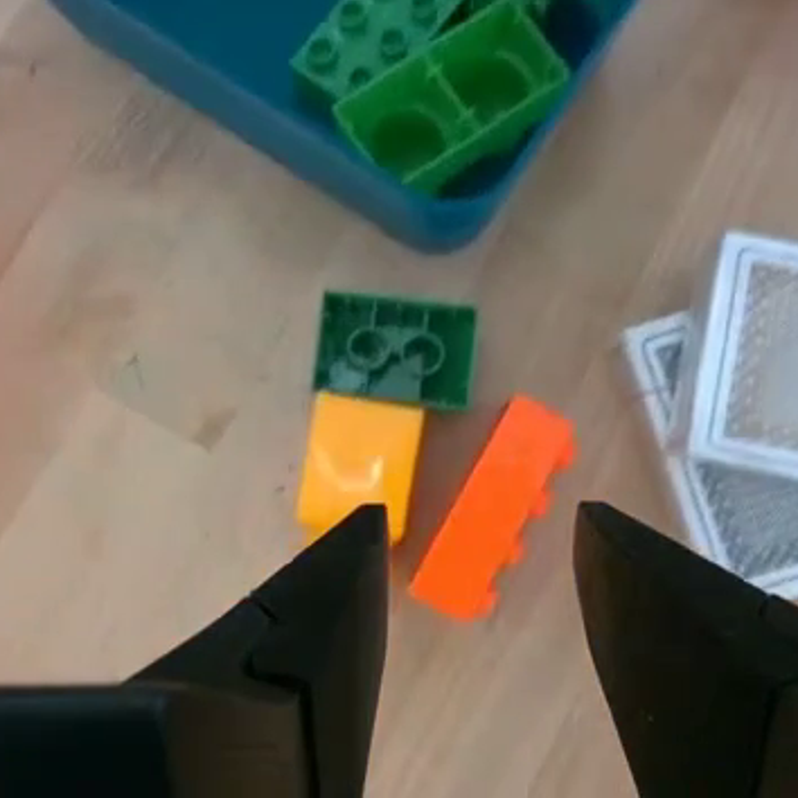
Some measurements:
Would moving the gripper 25 centimeters in its pointing direction leave it still before the green brick at pixel (397, 343)? Return a boolean. False
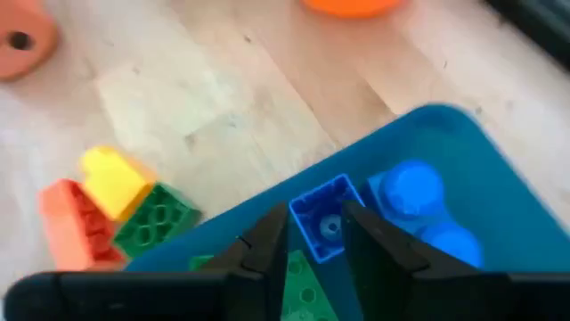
Would moving the gripper 4 centimeters in its pointing direction leave it still before the blue brick at pixel (315, 208)? Return a boolean. False
